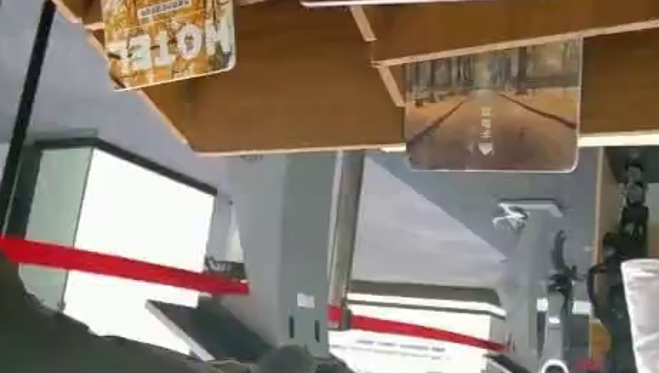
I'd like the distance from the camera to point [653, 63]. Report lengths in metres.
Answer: roughly 0.172 m
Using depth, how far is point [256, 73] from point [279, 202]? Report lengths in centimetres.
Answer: roughly 115.7 cm
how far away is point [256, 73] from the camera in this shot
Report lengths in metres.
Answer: roughly 0.241 m
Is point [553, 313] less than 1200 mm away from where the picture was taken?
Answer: no
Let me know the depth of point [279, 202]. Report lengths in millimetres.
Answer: roughly 1392 mm
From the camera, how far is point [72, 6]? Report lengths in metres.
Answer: roughly 0.216 m
